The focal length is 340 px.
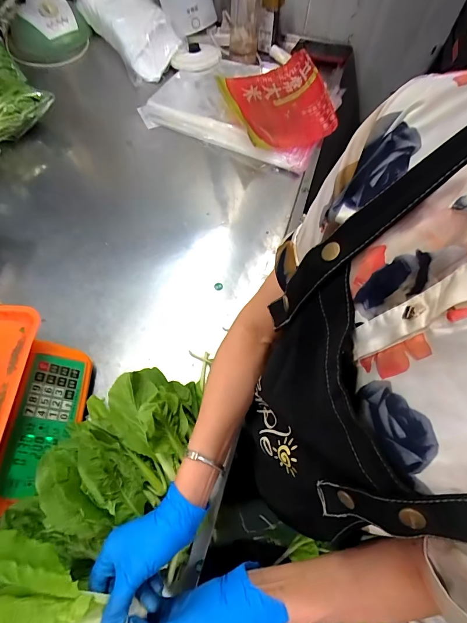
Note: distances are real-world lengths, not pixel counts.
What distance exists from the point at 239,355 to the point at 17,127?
2.829 ft

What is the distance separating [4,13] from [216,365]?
5.127 ft

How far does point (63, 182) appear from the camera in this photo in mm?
897

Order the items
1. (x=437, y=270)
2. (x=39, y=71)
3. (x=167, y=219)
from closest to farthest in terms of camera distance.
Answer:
(x=437, y=270), (x=167, y=219), (x=39, y=71)

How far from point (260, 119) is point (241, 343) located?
2.208 ft

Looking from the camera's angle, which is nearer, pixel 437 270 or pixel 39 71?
pixel 437 270

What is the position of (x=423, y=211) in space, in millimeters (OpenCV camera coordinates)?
(122, -64, 218)

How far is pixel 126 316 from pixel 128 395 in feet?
0.686

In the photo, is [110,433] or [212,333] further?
[212,333]

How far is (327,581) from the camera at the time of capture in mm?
346

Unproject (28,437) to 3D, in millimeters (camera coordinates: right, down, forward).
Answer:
(-286, 175, 472)

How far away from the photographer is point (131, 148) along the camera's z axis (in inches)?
34.79

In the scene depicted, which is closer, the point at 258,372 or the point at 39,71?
the point at 258,372

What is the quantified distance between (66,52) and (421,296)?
5.337 feet

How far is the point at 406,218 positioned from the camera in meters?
0.225

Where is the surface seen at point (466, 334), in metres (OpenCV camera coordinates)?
(0.128, 0.013, 0.186)

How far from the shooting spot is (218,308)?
64.0cm

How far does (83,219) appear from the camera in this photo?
0.755m

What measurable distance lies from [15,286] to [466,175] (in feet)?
2.422

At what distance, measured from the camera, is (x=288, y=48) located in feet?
3.317

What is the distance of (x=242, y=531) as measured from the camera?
3.894ft

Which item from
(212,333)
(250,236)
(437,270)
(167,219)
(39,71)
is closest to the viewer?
(437,270)

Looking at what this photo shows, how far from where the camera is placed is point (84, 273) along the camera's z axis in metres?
0.679
